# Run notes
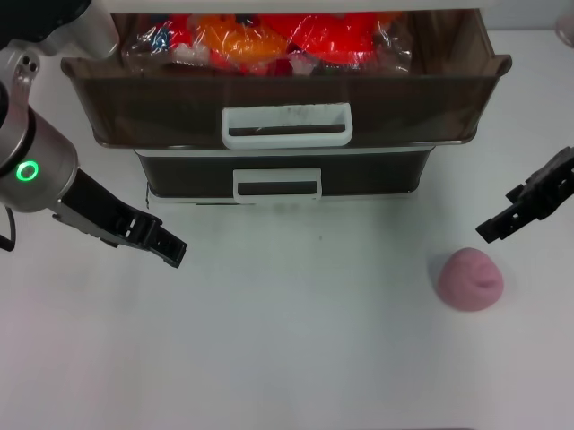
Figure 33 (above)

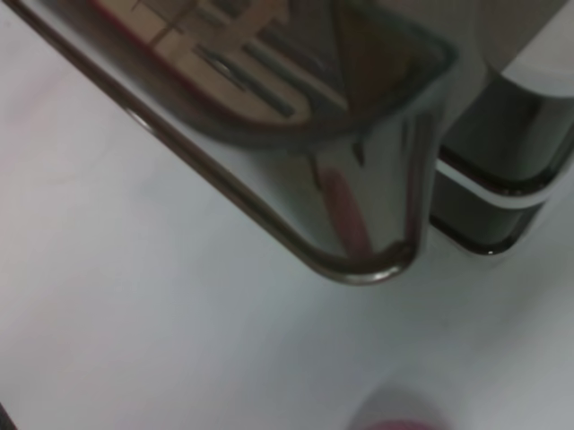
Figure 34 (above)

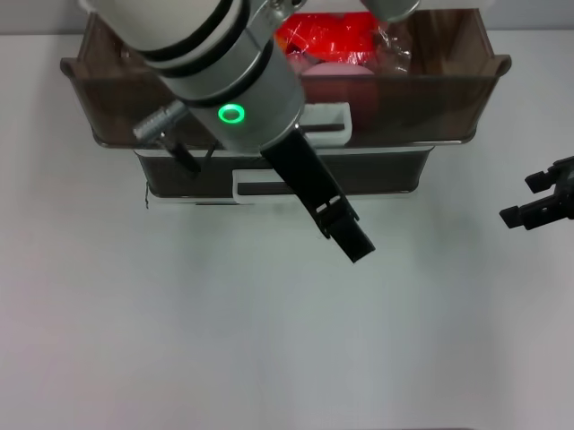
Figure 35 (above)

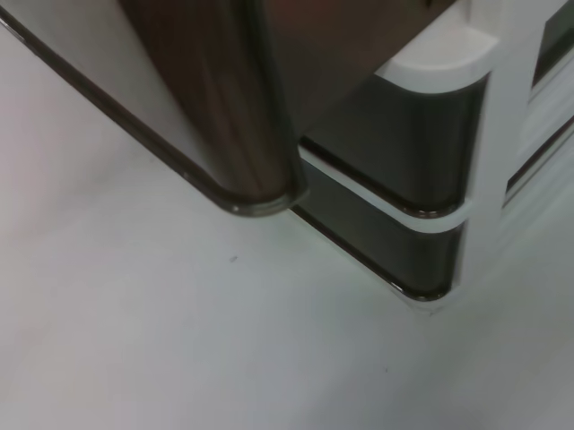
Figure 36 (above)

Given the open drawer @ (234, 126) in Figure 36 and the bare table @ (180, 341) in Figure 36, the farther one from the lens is the bare table.
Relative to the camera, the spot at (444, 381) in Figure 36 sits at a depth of 32.5 centimeters.
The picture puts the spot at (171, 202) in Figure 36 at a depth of 39.6 centimeters.
